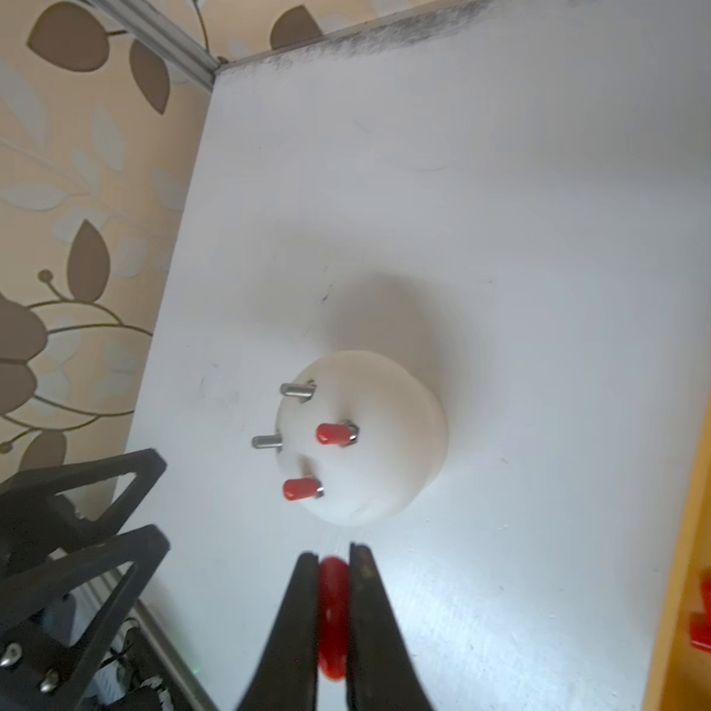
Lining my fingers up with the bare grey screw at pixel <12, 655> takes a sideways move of 0.128 meters left.
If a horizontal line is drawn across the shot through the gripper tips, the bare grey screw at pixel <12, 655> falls below it.
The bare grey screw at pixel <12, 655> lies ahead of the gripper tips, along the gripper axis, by 0.028 meters.
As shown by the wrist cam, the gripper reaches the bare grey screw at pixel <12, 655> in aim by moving down.
